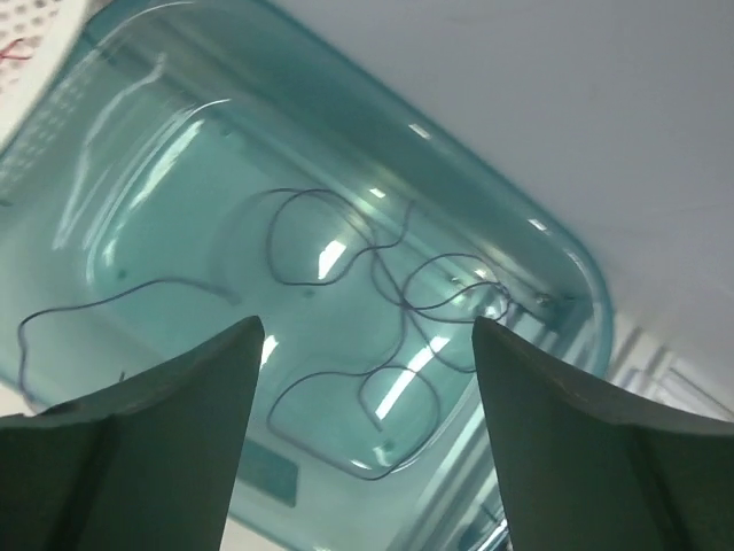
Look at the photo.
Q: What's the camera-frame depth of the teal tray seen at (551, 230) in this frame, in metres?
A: 0.284
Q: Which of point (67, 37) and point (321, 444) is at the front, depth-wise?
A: point (67, 37)
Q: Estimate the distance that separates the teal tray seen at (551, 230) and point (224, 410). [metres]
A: 0.238
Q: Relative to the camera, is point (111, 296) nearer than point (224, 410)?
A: No.
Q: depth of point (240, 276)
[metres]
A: 0.329
